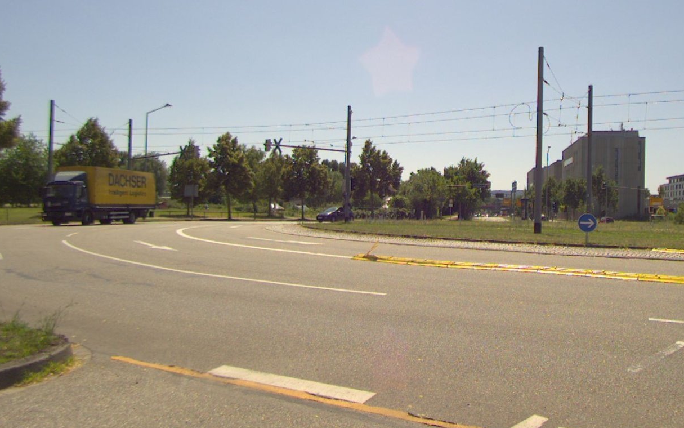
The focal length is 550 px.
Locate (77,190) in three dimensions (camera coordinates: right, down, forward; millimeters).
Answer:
(-16362, -1437, 37135)

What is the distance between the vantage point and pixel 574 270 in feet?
35.9

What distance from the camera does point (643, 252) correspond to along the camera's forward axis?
14188 mm

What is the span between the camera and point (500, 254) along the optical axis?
1420cm

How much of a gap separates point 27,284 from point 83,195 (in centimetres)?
2989

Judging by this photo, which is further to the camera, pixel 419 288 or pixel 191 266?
pixel 191 266

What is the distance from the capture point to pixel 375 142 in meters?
73.5

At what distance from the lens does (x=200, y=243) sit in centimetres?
1757

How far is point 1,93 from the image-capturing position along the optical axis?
37.1 m

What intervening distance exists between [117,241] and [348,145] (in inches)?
1036

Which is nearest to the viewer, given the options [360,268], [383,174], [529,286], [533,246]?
[529,286]

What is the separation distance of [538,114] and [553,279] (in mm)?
18072

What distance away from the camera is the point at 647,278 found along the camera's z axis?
32.2 ft

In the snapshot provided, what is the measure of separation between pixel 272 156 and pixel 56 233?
55968 millimetres

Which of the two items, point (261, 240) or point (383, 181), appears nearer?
point (261, 240)

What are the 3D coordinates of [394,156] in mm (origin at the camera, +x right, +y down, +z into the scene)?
(7246, -7378, 74168)

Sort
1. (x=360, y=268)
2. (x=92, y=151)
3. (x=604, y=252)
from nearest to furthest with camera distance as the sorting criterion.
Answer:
(x=360, y=268)
(x=604, y=252)
(x=92, y=151)

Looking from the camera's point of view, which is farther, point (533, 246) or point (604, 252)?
point (533, 246)

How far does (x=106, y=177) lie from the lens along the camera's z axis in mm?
38960

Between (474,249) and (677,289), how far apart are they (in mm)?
6902

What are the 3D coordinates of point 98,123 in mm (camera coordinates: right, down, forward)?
(-24596, -8901, 59920)

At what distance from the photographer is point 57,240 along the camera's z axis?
1859 cm

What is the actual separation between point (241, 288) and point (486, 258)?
6.56 metres
